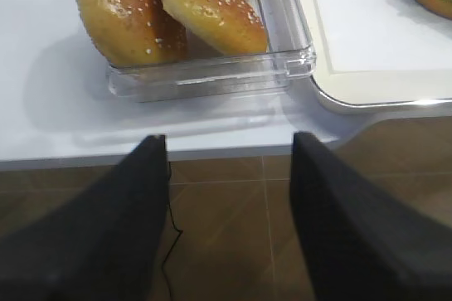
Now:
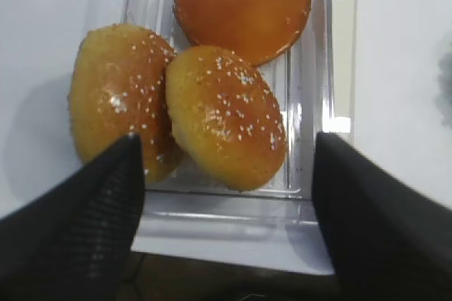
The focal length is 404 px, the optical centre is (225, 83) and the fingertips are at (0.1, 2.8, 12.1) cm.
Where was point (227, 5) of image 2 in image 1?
out of view
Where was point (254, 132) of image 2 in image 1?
[232, 5]
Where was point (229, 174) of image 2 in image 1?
[217, 32]
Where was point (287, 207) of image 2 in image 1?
[281, 97]
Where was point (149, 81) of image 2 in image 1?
out of view
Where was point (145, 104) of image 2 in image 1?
out of view
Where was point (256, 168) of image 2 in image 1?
[240, 32]
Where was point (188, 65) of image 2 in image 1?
out of view
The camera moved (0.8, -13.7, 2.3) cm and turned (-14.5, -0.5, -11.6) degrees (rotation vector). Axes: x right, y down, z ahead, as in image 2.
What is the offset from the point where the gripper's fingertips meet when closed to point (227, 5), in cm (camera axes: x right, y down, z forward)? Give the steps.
In image 1: out of view, so can't triangulate
Estimated depth: about 27.8 cm
Right of the camera = (x - centre x) * depth / focal length = (227 - 225) * 27.8 / 404 = 0.1 cm
Down from the camera = (y - centre y) * depth / focal length = (5 - 83) * 27.8 / 404 = -5.4 cm
From the fingertips = (right, down, depth) - fingertips = (0.1, -5.4, 27.8) - (0.1, 2.8, 12.1) = (0.0, -8.2, 15.7) cm
Is that point where the fingertips would close? no
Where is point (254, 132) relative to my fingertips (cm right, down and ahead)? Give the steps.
In image 1: (232, 5)
Lens distortion: small
Corrected for the turn = (232, 5) rotated by (14.5, 0.5, 11.6) degrees = (264, -105)
Parallax in y = -105 - 132 = -237 px
Pixels from centre = -105 - 83 = -188 px
Depth = (focal length * move down - pixels from centre * move ahead) / parallax = (404 * (-13.7) - (-188) * 2.3) / (-237) = (-5534.8 - (-432.4)) / (-237) = -5102.4 / (-237) = 21.5 cm
Right of the camera = (x - centre x) * depth / focal length = (254 - 225) * 21.5 / 404 = 1.5 cm
Down from the camera = (y - centre y) * depth / focal length = (132 - 83) * 21.5 / 404 = 2.6 cm
From the fingertips = (right, down, depth) - fingertips = (1.5, 2.6, 21.5) - (0.1, 2.8, 12.1) = (1.4, -0.2, 9.4) cm
Is that point where the fingertips would close? no
